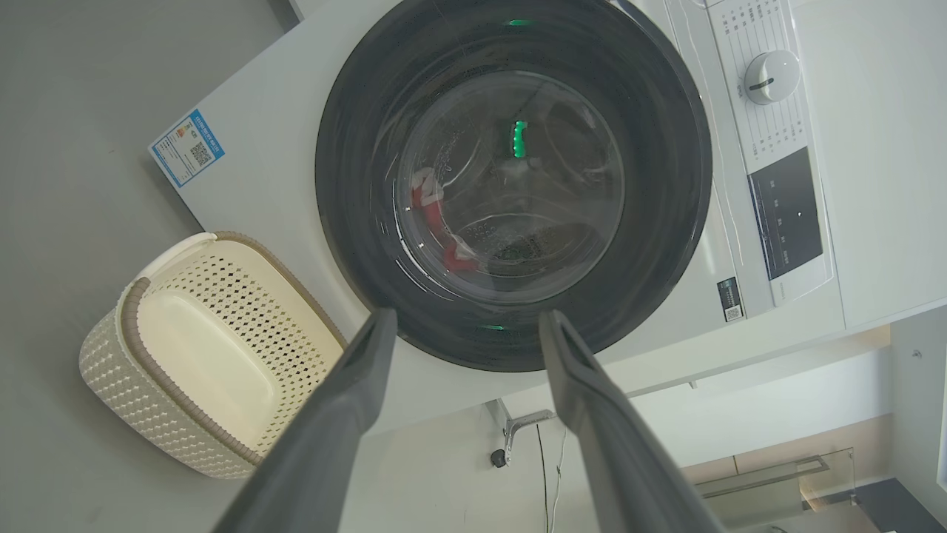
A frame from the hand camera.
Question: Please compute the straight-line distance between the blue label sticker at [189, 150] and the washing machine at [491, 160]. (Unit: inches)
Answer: 16.1 in.

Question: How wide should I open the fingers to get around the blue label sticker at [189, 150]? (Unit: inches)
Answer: 2.5 in.

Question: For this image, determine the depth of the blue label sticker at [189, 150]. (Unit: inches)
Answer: 18.6 in.

